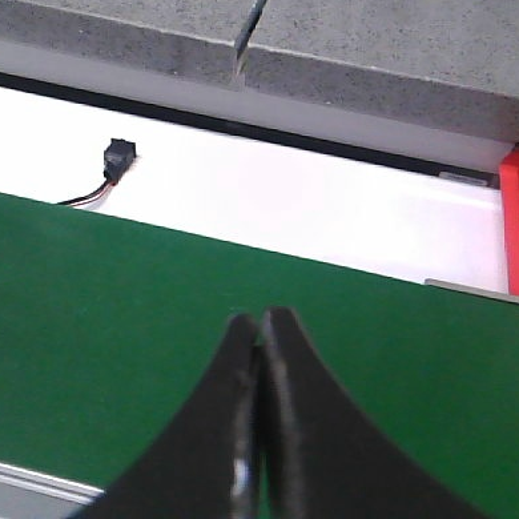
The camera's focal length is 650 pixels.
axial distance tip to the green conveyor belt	0.182 meters
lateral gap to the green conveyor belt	Left: 0.113 meters
